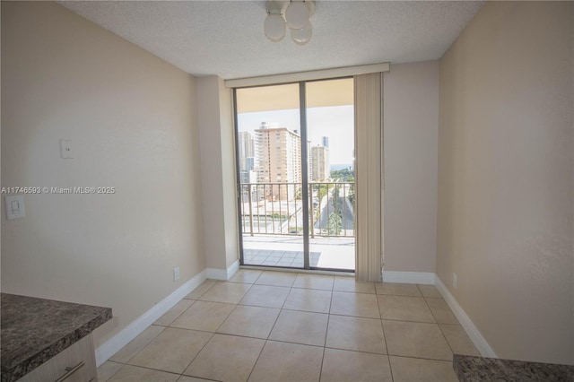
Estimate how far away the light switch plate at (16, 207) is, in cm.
135.1
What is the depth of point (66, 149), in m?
1.61
